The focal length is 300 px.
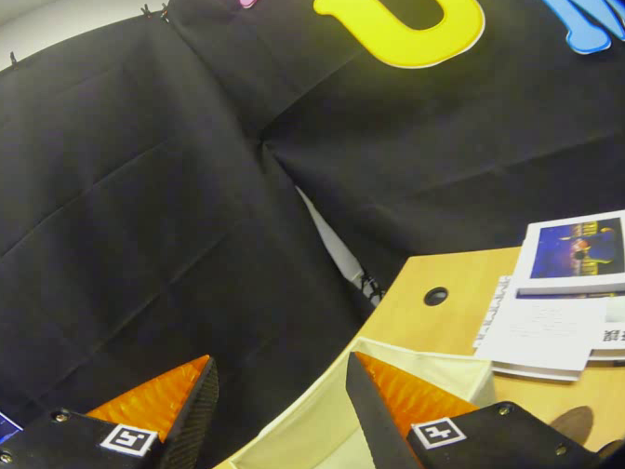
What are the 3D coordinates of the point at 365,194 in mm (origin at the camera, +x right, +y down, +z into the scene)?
(151, -127, 842)

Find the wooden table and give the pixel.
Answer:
(617, 398)

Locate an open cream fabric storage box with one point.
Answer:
(317, 467)

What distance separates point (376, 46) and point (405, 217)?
49.7 centimetres

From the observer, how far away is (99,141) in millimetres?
677

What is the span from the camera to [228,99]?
0.877 metres

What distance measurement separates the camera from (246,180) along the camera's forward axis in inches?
35.35

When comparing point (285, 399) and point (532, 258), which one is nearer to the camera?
point (532, 258)

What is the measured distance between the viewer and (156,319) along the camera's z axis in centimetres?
72.7

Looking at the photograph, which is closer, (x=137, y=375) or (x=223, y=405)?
(x=137, y=375)

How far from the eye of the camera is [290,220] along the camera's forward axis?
37.74 inches

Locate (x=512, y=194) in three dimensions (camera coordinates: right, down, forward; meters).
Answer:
(0.434, -0.097, 0.552)

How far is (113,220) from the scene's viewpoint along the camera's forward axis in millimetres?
692

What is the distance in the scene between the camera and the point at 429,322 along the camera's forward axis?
0.551 m

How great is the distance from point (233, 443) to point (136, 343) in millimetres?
531

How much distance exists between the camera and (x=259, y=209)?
91.0 cm

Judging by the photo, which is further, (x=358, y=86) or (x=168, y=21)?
(x=168, y=21)

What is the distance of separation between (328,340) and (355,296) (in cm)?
20.4

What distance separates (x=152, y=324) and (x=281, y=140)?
730mm
